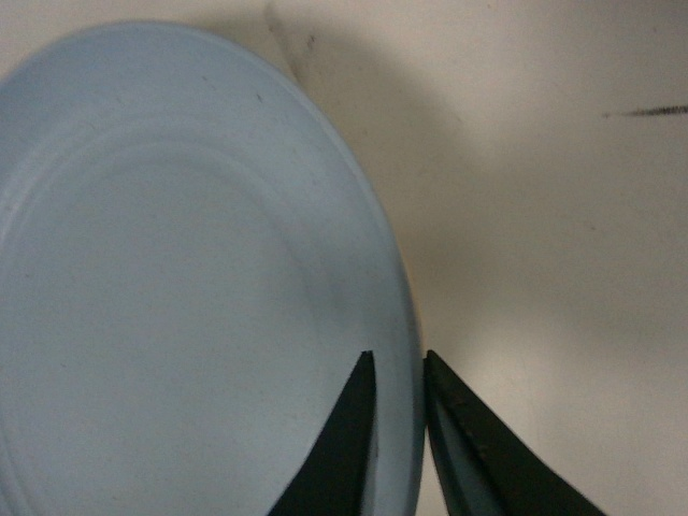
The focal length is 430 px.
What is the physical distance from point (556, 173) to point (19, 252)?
8.08 inches

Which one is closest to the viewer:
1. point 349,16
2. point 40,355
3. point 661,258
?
point 661,258

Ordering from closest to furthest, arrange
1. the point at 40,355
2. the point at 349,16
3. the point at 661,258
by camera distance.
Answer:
the point at 661,258
the point at 349,16
the point at 40,355

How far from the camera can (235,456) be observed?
13.8 cm

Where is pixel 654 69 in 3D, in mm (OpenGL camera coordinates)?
(91, 57, -125)

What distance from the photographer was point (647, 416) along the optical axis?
124mm

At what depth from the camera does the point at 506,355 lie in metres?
0.135

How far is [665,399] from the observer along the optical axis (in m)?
0.122

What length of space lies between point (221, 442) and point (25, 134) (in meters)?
0.138

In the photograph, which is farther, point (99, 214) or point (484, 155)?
point (99, 214)

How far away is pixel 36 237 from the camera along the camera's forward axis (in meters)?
0.172

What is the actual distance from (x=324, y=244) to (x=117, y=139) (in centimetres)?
9.0

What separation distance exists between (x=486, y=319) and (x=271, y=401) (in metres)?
0.073

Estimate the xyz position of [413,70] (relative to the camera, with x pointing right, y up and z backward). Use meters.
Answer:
(0.023, 0.065, -0.144)

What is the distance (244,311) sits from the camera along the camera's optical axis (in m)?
0.138

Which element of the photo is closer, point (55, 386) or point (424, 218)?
point (424, 218)

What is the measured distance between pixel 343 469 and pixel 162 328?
107 mm

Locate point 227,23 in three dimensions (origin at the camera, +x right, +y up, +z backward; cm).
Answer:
(-4.6, 9.4, -16.6)

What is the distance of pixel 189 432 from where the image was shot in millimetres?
146

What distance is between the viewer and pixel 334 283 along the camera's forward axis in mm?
127

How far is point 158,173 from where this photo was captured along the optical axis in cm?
15.2

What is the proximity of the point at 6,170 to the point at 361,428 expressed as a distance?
17.9cm
